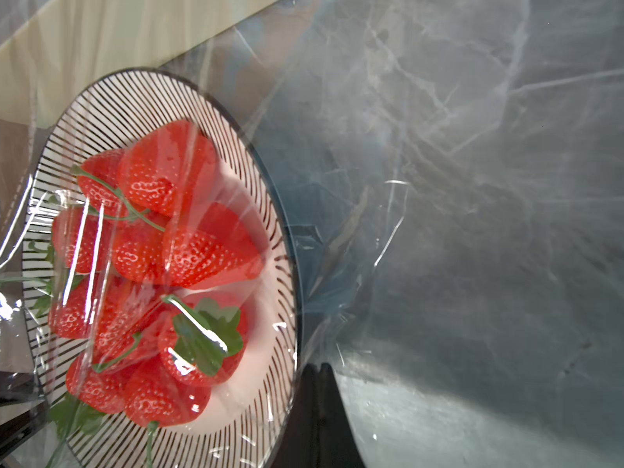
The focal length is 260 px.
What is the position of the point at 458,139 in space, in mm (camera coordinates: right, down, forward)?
(59, -36, 104)

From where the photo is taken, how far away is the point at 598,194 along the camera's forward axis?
0.285 ft

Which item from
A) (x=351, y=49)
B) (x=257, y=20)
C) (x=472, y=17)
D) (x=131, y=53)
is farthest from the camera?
(x=131, y=53)

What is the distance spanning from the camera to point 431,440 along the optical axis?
0.113 metres

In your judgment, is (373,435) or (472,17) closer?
(472,17)

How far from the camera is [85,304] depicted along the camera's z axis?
14.3cm

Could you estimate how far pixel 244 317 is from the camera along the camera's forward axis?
12.4 centimetres

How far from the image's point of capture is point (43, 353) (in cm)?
16.5

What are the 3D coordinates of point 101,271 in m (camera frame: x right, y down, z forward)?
(-0.109, 0.018, 0.139)

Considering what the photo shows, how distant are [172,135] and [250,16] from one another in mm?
77

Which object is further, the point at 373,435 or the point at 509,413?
the point at 373,435

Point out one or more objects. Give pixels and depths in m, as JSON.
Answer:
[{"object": "plastic wrap", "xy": [417, 182], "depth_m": 0.111}]

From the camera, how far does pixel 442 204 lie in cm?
10.7

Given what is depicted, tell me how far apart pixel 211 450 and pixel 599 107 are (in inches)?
8.30

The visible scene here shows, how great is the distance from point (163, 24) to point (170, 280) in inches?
6.26

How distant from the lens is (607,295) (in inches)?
3.44

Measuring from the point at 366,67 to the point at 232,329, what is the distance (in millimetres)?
126

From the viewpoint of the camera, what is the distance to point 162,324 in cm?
12.2
